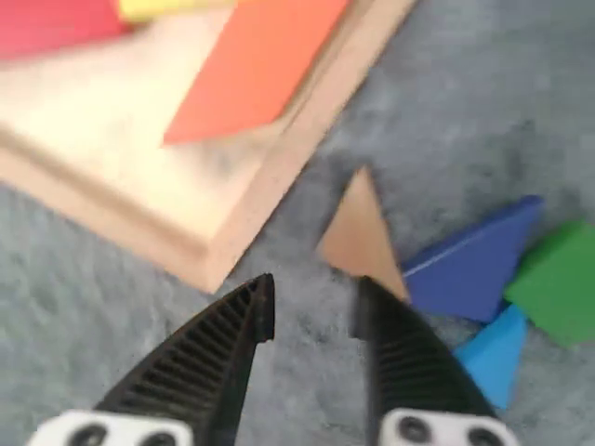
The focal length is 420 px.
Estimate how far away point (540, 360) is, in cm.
16.9
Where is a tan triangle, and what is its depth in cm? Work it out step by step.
Position in the image: (359, 238)
Endpoints: (320, 253), (387, 232)
Size in pixels = √((387 − 320)² + (253 − 232)²) = 70 px
Real size ≈ 2.4 cm
Depth = focal length × real size ÷ size in pixels = 420 × 2.4 ÷ 70 = 14.4 cm
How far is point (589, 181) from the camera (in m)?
0.15
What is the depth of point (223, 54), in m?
0.12
